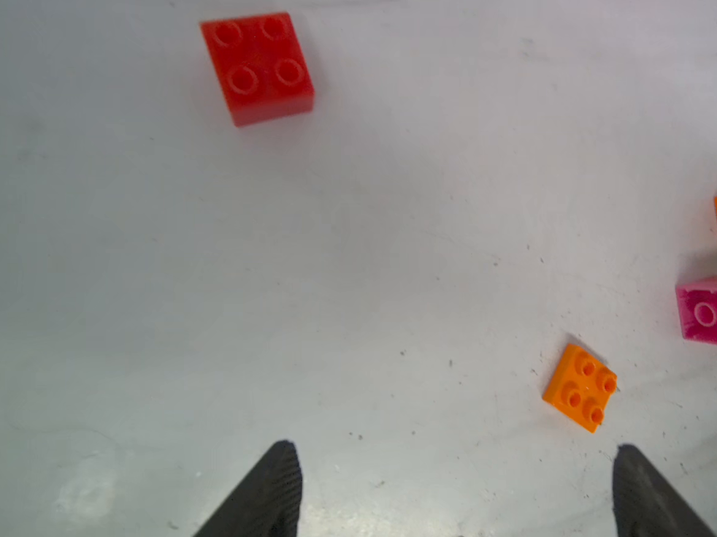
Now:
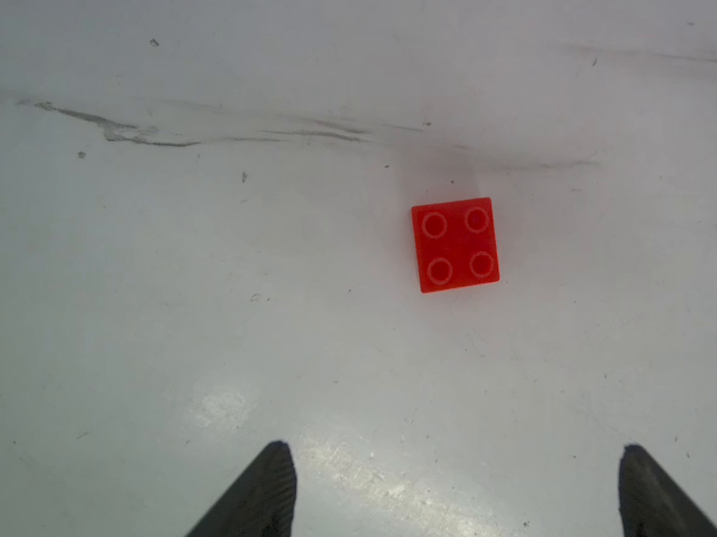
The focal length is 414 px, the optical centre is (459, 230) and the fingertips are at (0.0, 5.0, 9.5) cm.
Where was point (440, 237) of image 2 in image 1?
[236, 45]
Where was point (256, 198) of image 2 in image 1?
[2, 35]
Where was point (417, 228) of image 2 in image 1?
[209, 40]
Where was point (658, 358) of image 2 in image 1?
[496, 176]
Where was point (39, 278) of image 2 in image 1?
out of view
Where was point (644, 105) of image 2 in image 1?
out of view
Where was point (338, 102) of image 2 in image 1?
out of view
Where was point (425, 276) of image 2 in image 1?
[226, 86]
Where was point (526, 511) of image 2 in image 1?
[401, 341]
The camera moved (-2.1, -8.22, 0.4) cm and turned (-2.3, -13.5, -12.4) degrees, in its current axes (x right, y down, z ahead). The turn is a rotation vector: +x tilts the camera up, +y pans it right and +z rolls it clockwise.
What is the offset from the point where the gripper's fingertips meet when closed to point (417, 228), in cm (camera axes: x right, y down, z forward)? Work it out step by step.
In image 1: (209, 40)
Lens distortion: small
With the camera's turn undone = (209, 40) rotated by (2.3, 13.5, 12.4) degrees = (366, 2)
Disparity in y = 2 - 228 = -226 px
Pixels from centre = 2 - 230 = -228 px
Depth = (focal length * move down - pixels from centre * move ahead) / disparity = (414 * (-8.22) - (-228) * 0.4) / (-226) = (-3403.08 - (-91.2)) / (-226) = -3311.88 / (-226) = 14.7 cm
Right of the camera = (x - centre x) * depth / focal length = (417 - 459) * 14.7 / 414 = -1.5 cm
Down from the camera = (y - centre y) * depth / focal length = (228 - 230) * 14.7 / 414 = -0.1 cm
Offset = (right, down, depth) - fingertips = (-1.5, -0.1, 14.7) - (0.0, 5.0, 9.5) = (-1.5, -5.1, 5.2) cm
Between the fingers? no
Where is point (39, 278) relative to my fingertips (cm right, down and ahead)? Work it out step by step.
In image 1: out of view, so can't triangulate
Depth by eye: about 15.1 cm
Right of the camera: about -15.4 cm
Down from the camera: about 1.6 cm
Offset = (right, down, depth) - fingertips = (-15.4, 1.6, 15.1) - (0.0, 5.0, 9.5) = (-15.4, -3.4, 5.6) cm
Between the fingers? no
